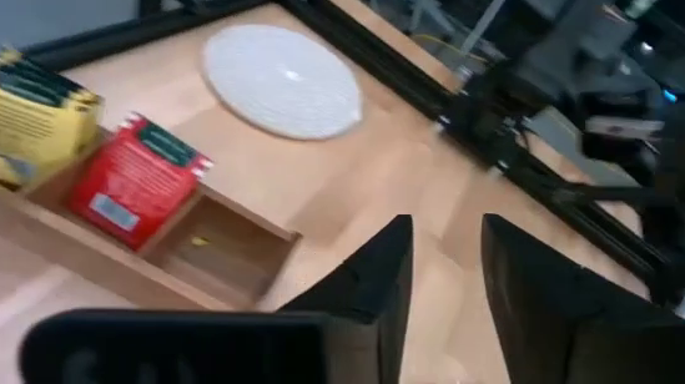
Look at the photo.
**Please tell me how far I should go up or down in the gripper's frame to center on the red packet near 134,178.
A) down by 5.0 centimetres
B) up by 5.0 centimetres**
A)

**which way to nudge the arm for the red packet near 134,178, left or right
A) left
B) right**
A)

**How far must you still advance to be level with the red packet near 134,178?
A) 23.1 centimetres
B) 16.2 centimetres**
B)

